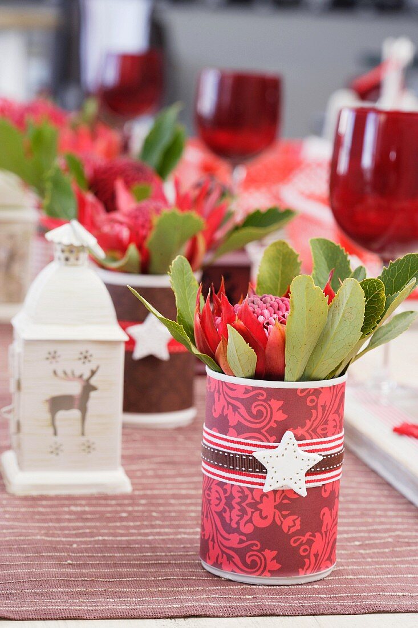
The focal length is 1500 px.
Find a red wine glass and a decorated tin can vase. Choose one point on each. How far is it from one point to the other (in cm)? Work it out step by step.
Red wine glass: pixel (238, 114), depth: about 150.1 cm
Decorated tin can vase: pixel (272, 478), depth: about 80.1 cm
Difference in the image plane: about 28.6 cm
Depth difference = 150.1 - 80.1 = 70.0 cm
Straight-line distance = sqrt(difference in the image plane^2 + depth difference^2) = sqrt(28.6^2 + 70.0^2) = 75.6 cm
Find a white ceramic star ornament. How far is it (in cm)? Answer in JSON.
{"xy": [287, 465], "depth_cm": 80.2}
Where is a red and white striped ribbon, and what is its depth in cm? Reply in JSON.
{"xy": [250, 446], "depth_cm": 80.5}
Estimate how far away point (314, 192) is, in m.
1.49
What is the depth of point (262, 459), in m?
0.80
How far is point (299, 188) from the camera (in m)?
1.50
